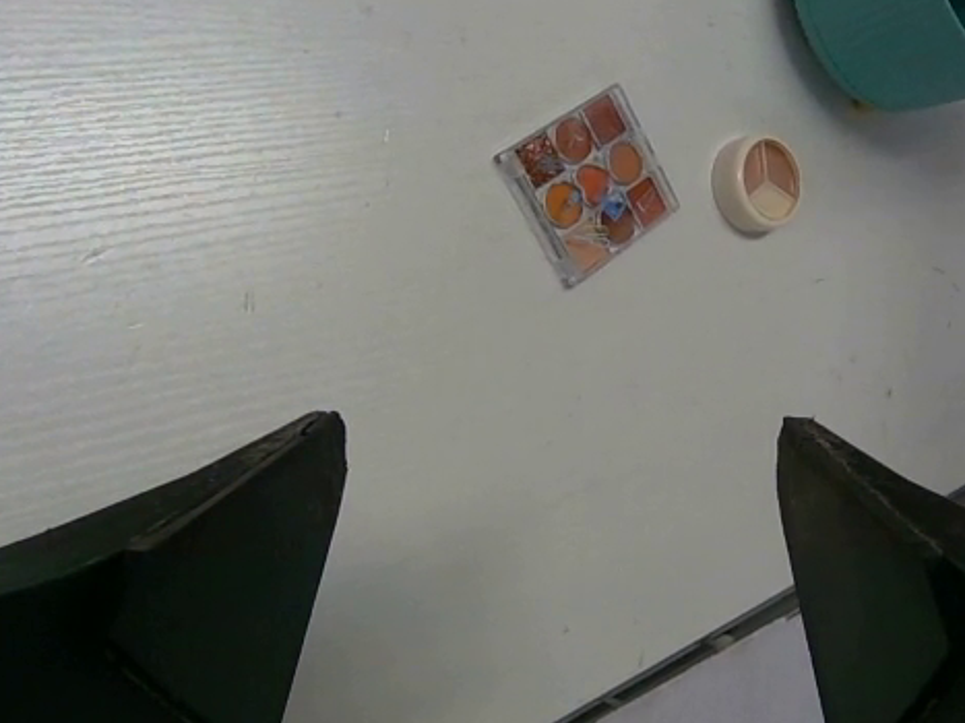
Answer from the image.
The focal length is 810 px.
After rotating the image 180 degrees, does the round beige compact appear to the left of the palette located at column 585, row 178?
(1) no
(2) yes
2
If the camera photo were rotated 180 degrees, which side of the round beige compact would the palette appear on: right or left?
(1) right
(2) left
1
